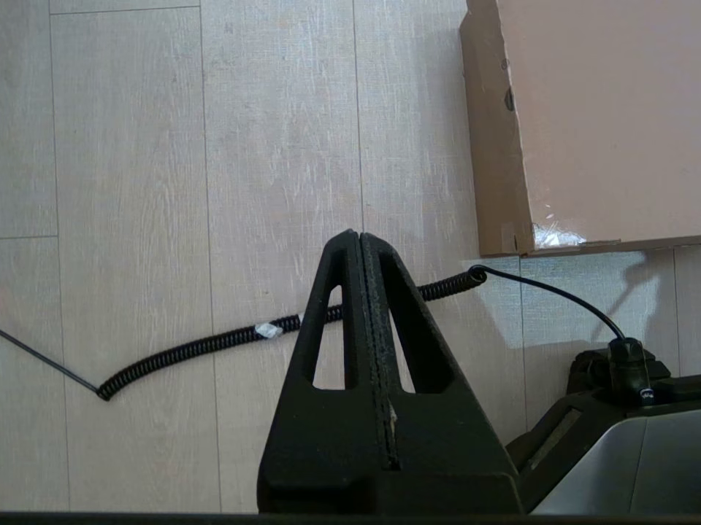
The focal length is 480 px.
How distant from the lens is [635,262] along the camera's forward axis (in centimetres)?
67.0

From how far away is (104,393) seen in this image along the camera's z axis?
624 millimetres

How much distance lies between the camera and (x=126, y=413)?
0.63 m

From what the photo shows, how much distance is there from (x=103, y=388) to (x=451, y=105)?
0.61 m

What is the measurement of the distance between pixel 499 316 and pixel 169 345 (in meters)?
0.45

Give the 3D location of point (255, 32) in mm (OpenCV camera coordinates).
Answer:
(-135, -320, 648)

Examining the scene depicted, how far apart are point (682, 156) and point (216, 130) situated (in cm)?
54.4

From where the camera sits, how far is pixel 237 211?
2.062 feet

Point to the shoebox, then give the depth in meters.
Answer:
(631, 124), 0.517 meters

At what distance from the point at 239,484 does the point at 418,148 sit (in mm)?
517

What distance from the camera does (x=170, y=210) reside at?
0.63m

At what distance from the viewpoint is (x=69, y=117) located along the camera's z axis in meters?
0.63

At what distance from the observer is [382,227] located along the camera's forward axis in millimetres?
632

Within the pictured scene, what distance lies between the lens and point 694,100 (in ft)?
1.72

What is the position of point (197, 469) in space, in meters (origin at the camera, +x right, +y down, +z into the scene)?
(-0.215, 0.288, 0.636)

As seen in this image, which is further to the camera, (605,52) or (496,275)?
(496,275)
